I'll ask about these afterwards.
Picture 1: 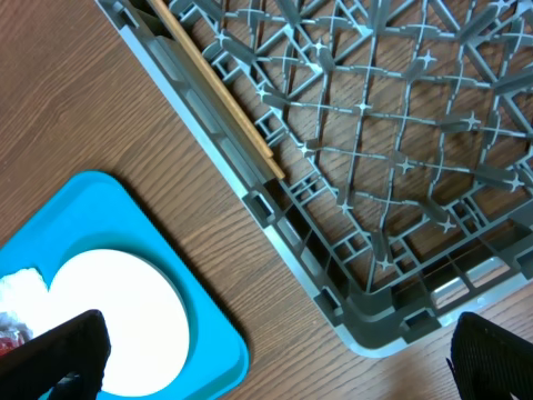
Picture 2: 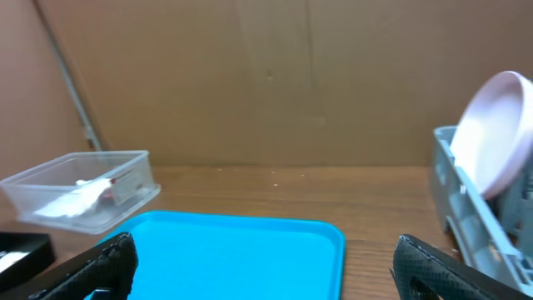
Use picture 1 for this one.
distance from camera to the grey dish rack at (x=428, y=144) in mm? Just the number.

329

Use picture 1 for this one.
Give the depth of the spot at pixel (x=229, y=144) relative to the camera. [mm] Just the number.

302

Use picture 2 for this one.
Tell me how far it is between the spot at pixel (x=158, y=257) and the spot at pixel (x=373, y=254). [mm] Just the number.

326

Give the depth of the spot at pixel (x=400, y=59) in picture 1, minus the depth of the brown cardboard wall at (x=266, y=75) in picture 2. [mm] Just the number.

-296

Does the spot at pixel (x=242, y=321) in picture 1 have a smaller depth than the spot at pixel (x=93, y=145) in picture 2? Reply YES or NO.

YES

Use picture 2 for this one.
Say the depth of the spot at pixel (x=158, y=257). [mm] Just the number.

432

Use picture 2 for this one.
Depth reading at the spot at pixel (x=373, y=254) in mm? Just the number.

361

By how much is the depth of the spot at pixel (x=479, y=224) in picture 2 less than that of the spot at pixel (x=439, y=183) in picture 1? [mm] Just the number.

74

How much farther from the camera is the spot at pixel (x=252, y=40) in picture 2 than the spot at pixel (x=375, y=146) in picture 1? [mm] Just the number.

254

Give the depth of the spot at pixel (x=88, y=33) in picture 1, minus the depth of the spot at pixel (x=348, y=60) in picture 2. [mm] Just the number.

-145

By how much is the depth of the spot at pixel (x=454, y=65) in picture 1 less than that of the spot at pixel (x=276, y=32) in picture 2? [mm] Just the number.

261

